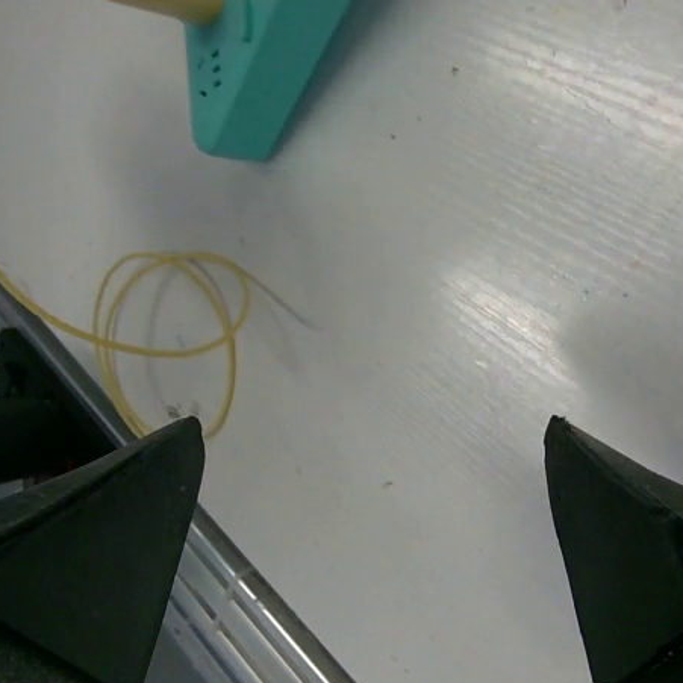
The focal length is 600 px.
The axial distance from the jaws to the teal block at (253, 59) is 17cm.
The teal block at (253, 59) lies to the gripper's left.
